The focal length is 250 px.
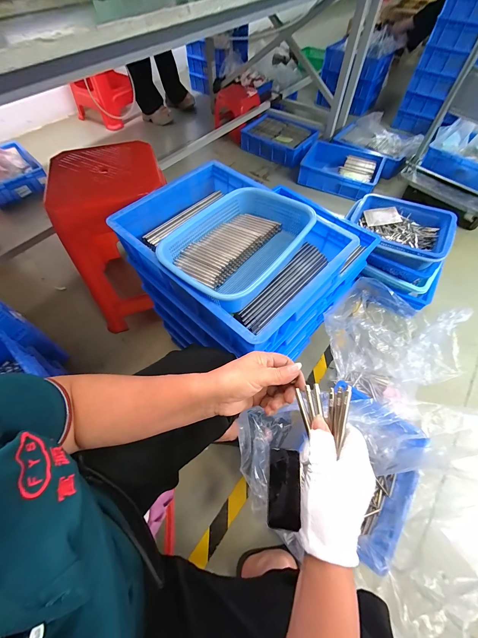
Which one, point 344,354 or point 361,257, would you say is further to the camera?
point 344,354

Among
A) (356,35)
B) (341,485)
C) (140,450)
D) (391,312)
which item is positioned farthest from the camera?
(356,35)

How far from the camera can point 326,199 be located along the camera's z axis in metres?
1.406

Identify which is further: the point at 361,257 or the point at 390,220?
the point at 390,220

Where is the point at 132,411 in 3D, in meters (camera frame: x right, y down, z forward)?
(-0.130, 0.113, 0.307)

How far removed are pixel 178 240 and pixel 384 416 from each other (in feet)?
1.764

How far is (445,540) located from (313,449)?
18.53 inches

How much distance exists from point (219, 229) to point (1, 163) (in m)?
1.380

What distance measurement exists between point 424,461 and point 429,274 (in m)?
0.571

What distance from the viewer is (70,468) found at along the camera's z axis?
0.765ft

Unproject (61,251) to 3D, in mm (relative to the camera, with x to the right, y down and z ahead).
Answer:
(-829, -315, 1173)

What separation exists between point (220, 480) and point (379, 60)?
101.36 inches

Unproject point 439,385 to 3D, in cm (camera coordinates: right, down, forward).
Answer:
(68.9, 22.9, 86.2)

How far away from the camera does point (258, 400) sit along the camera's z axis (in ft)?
1.150

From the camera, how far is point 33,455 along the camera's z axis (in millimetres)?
207

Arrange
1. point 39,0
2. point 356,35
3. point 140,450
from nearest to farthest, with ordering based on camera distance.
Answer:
point 140,450 < point 39,0 < point 356,35

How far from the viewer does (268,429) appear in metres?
0.712

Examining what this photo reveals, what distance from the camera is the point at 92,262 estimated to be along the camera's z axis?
0.708 meters

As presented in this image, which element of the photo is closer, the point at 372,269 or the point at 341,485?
the point at 341,485

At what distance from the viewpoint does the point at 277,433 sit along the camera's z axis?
2.347 ft

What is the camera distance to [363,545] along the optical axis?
1.796ft

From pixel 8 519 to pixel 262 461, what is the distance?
549 millimetres

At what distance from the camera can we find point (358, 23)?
3.907 feet
